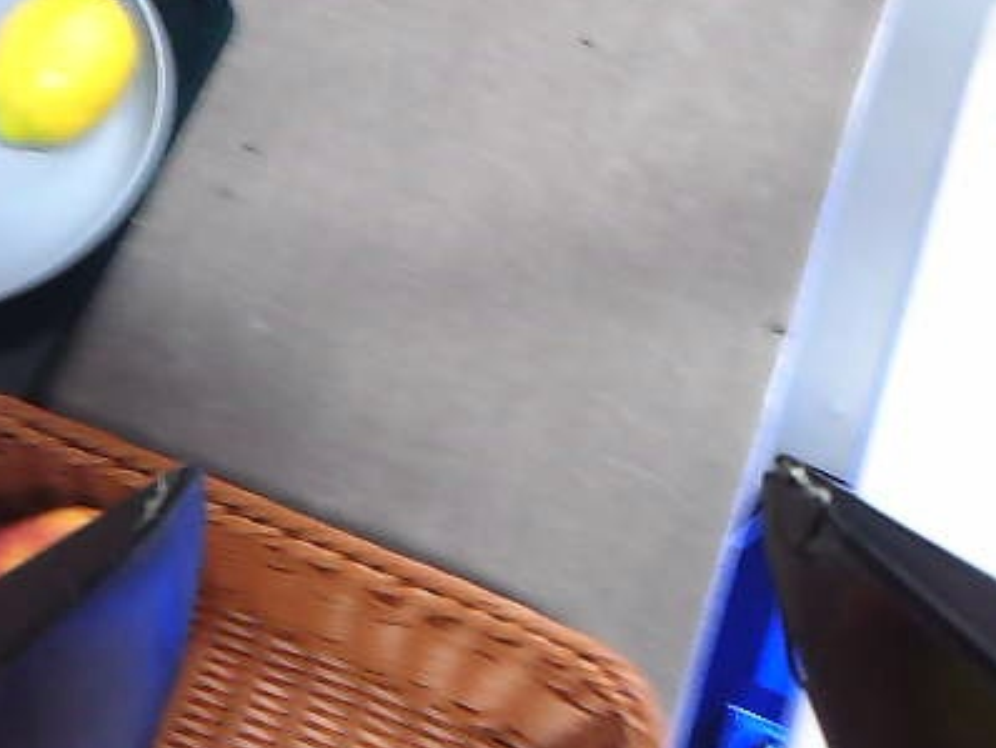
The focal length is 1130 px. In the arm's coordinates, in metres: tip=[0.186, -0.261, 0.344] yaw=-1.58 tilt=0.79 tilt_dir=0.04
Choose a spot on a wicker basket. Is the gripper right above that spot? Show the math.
Wicker basket: at (346, 694)
Spot straight below the gripper: (538, 716)
Gap right in the image ~ -0.009 m
Gap up in the image ~ -0.018 m
Image right, in the arm's axes = (cos(yaw), sin(yaw)) = (cos(-1.58), sin(-1.58)) = (-0.009, -1.000)
Image up, in the arm's axes = (-sin(yaw), cos(yaw)) = (1.000, -0.009)
Move = gap right * image right + gap up * image up = -0.009 * (-0.009, -1.000) + (-0.018) * (1.000, -0.009) = (-0.018, 0.009) m
Goal = tip + move = (0.186, -0.261) + (-0.018, 0.009) = (0.168, -0.252) m
Distance to move = sqrt((-0.018)**2 + 0.009**2) = 0.02012 m
Lined up (within 0.02 m)? 0.02012 >= 0.02, so no
